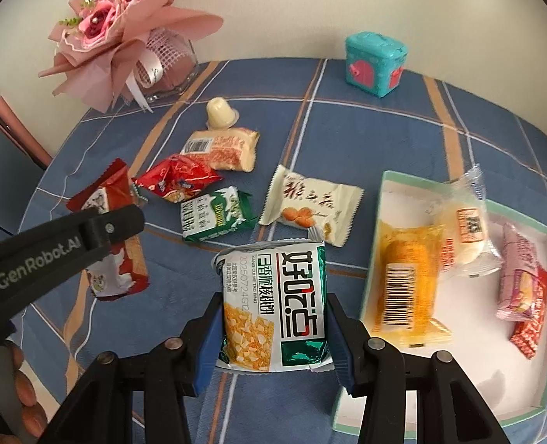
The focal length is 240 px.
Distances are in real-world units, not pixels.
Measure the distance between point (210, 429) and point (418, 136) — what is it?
0.404 metres

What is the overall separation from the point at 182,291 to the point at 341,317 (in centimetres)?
17.3

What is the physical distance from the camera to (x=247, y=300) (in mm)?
105

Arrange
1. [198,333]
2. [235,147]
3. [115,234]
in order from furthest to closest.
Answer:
[235,147] > [115,234] > [198,333]

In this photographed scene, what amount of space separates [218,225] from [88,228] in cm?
15.5

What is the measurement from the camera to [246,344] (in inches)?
3.89

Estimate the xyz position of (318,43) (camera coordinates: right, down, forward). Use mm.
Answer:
(85, -338, 352)

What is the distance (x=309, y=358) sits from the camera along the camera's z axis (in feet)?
0.315

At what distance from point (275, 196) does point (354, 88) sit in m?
0.240

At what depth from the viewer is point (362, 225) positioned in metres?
0.219

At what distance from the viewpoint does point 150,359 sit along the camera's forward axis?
64 mm

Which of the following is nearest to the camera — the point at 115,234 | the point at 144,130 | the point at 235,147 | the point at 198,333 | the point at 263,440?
the point at 198,333

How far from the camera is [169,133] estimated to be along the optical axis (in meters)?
0.327

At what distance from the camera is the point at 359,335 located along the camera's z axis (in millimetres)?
80

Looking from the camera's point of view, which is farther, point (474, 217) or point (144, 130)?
point (144, 130)

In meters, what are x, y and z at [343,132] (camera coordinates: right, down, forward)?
(0.087, -0.112, 0.273)

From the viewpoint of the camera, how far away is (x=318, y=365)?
3.76 inches

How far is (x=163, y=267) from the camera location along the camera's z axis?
23.0cm

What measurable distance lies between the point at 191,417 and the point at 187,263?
15.7cm

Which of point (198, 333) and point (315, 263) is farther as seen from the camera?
point (315, 263)

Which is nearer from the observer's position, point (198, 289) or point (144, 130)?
point (198, 289)

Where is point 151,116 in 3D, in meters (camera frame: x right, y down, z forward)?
(-0.222, -0.196, 0.366)

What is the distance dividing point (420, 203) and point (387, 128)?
0.120 meters
